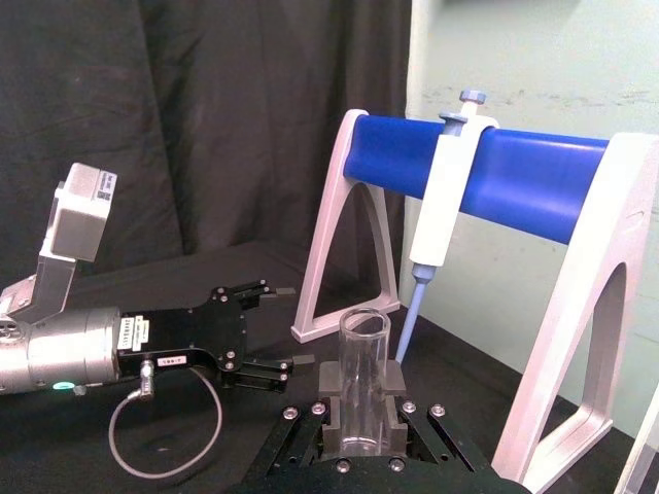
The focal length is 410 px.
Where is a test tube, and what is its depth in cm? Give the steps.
Location: (365, 326)
Edges: (341, 381), (384, 382)
Size in pixels = sqrt((384 - 341)^2 + (382 - 381)^2) = 43 px
Actual size: about 1.5 cm
Distance from the camera = focal length * actual size / size in pixels = 410 * 1.5 / 43 = 14.3 cm
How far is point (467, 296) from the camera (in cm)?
85.6
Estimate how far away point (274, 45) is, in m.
0.700
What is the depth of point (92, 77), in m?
0.568
